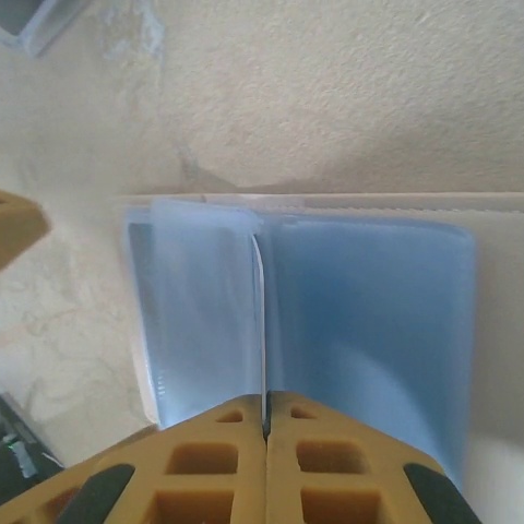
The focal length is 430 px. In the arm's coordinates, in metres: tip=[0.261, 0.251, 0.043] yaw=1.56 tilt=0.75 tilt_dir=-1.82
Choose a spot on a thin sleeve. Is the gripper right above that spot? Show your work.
Thin sleeve: pixel (258, 317)
Spot straight below the gripper: (348, 359)
Gap right in the picture ≈ -0.030 m
Gap up in the picture ≈ 0.004 m
Picture right, in the arm's axes = (cos(yaw), sin(yaw)) = (cos(1.56), sin(1.56)) = (0.011, 1.000)
Picture up, in the arm's axes = (-sin(yaw), cos(yaw)) = (-1.000, 0.011)
Move = gap right × picture right + gap up × picture up = -0.030 × (0.011, 1.000) + 0.004 × (-1.000, 0.011) = (-0.004, -0.030) m
New position = tip + move = (0.261, 0.251) + (-0.004, -0.030) = (0.257, 0.221) m
Length of the move = √((-0.004)² + (-0.030)²) = 0.030 m
Lined up (within 0.02 m)? 0.030 ≥ 0.02, so no
